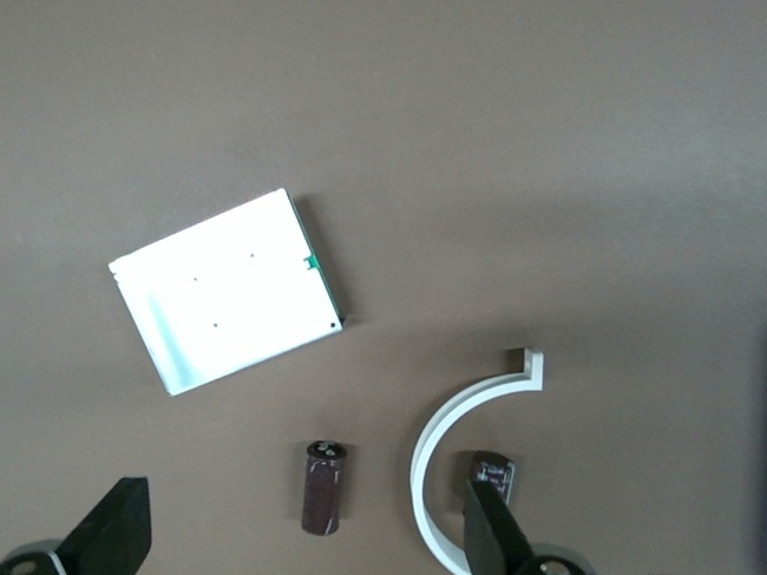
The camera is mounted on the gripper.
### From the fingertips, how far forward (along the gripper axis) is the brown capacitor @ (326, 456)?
8.6 in in the pointing direction.

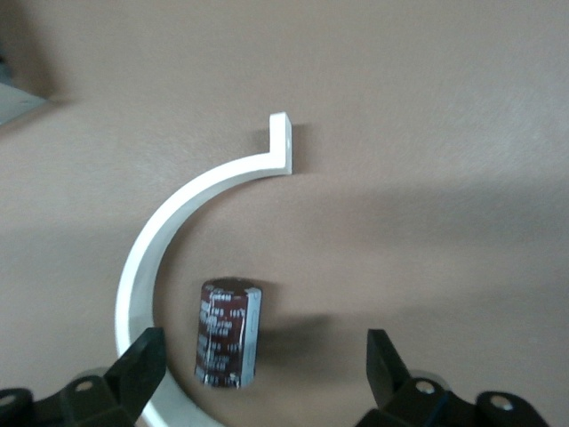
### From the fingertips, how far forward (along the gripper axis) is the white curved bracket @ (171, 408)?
0.4 in in the pointing direction.

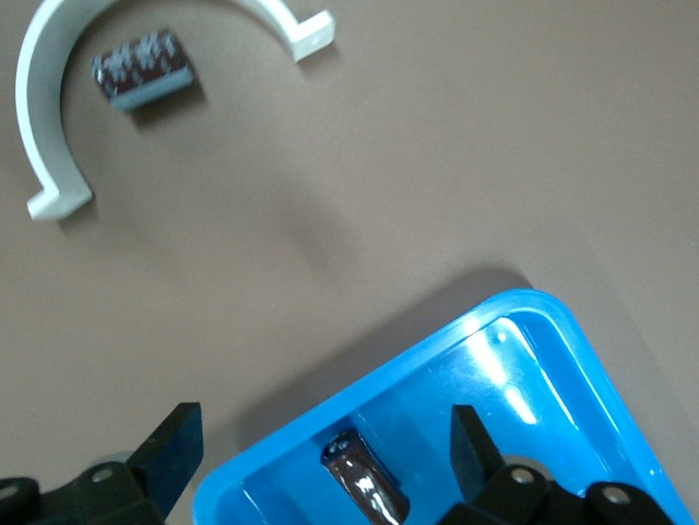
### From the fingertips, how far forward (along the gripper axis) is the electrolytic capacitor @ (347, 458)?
3.5 in in the pointing direction.

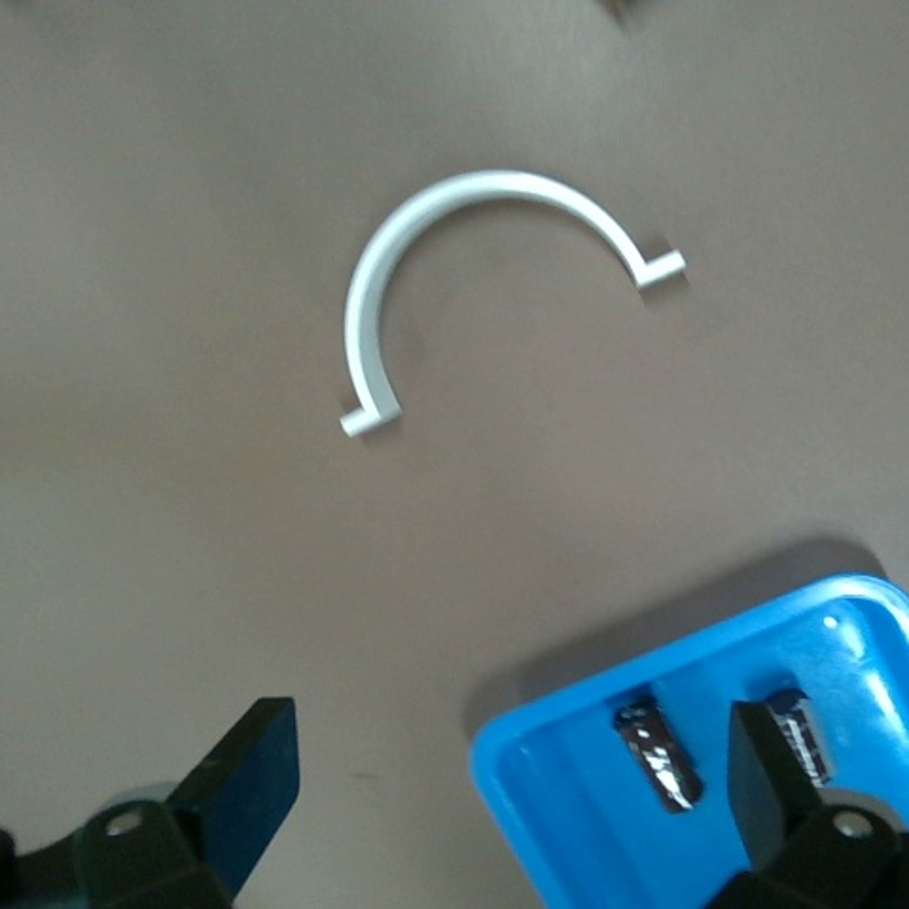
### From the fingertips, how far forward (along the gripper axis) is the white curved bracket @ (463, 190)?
8.5 in in the pointing direction.

